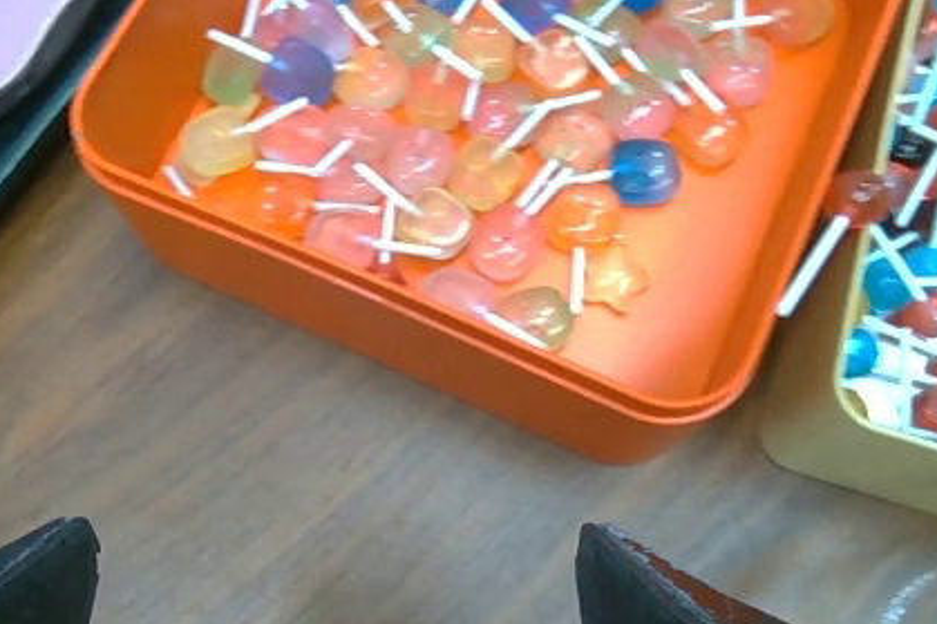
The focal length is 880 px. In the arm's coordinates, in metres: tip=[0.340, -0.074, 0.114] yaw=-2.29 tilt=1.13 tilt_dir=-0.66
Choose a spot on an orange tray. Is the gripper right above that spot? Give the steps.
Orange tray: pixel (609, 396)
Spot straight below the gripper: (388, 586)
Error right in the image ≈ 0.057 m
Error up in the image ≈ 0.040 m
Image right, in the arm's axes = (cos(yaw), sin(yaw)) = (cos(-2.29), sin(-2.29)) = (-0.659, -0.752)
Image up, in the arm's axes = (-sin(yaw), cos(yaw)) = (0.752, -0.659)
Move = error right × image right + error up × image up = 0.057 × (-0.659, -0.752) + 0.040 × (0.752, -0.659) = (-0.007, -0.069) m
Goal = tip + move = (0.340, -0.074) + (-0.007, -0.069) = (0.333, -0.143) m
Distance to move = √((-0.007)² + (-0.069)²) = 0.069 m
Lined up (within 0.02 m)? 0.069 ≥ 0.02, so no
